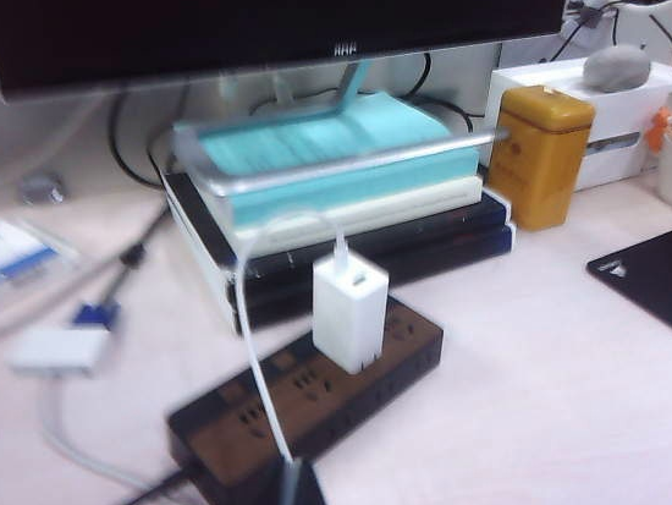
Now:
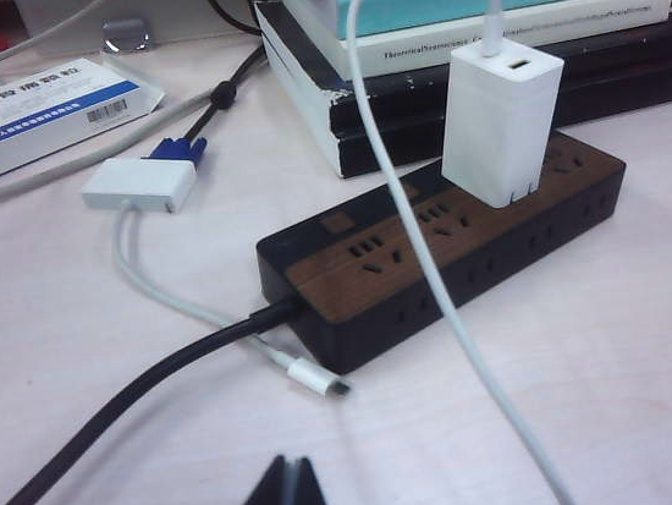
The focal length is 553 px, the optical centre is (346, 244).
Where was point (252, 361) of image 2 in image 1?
out of view
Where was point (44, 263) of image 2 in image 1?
out of view
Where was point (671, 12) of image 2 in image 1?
[483, 193]
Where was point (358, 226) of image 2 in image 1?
[248, 395]
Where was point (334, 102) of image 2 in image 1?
[230, 281]
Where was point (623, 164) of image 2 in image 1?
[441, 330]
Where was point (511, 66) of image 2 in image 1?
[353, 283]
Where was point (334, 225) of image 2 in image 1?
[229, 395]
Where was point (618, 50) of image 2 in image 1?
[445, 228]
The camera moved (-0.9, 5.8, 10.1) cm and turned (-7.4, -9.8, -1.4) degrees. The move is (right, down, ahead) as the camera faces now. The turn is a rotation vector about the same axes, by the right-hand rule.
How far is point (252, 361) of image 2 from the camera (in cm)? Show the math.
Match in image 1: out of view, so can't triangulate
Depth ≈ 25.0 cm
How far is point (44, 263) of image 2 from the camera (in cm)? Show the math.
Match in image 1: out of view, so can't triangulate
Depth ≈ 30.9 cm
